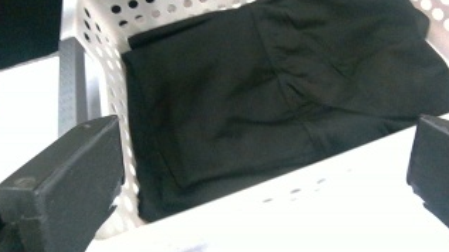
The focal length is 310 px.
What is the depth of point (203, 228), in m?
0.124
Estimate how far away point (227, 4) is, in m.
0.287
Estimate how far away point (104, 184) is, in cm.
8.2
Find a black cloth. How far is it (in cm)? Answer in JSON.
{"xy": [271, 84], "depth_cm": 24.1}
